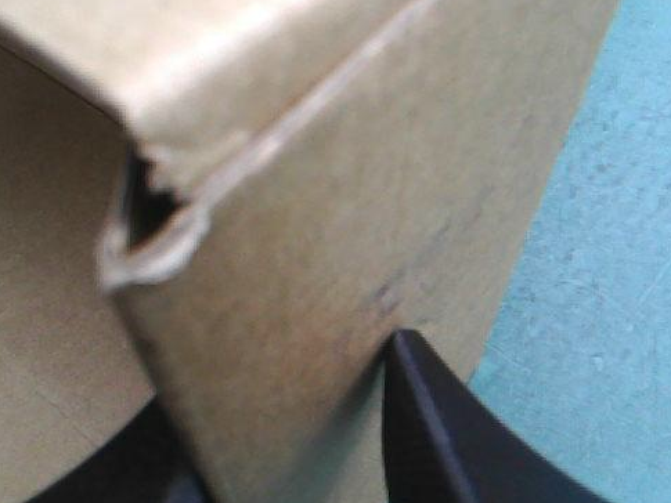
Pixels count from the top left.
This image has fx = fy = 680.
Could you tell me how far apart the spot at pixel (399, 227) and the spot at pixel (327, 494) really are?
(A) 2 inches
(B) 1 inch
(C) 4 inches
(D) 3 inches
(D)
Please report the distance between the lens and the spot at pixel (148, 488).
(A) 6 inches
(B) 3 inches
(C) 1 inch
(B)
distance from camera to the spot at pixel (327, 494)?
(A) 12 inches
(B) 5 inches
(B)
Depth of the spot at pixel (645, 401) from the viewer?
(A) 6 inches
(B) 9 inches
(B)
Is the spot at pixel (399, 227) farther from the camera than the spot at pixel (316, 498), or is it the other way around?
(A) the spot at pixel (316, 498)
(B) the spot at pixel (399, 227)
(A)
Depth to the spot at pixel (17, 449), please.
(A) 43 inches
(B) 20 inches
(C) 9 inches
(C)
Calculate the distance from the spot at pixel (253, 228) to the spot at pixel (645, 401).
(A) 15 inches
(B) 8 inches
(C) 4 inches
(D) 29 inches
(B)
